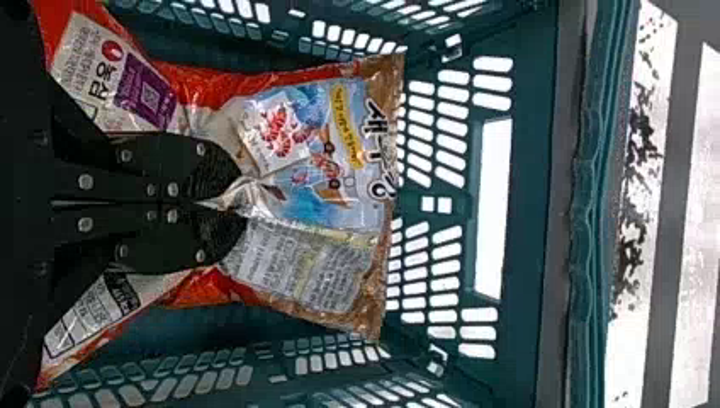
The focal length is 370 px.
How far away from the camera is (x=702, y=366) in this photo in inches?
87.62

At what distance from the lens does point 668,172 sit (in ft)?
6.46

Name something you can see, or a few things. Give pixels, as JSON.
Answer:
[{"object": "snack bag", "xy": [315, 157]}]

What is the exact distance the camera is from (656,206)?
192.7 centimetres

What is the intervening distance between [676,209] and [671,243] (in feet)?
0.63

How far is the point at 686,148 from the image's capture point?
2.06m

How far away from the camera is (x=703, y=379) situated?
2239 millimetres

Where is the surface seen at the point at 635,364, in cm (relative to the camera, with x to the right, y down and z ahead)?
(142.6, 84.0, 188.6)

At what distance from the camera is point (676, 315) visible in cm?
207.1

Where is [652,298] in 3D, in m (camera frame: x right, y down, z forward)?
(1.559, 0.512, 1.942)

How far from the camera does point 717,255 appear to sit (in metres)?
2.28

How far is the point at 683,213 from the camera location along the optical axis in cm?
206.5
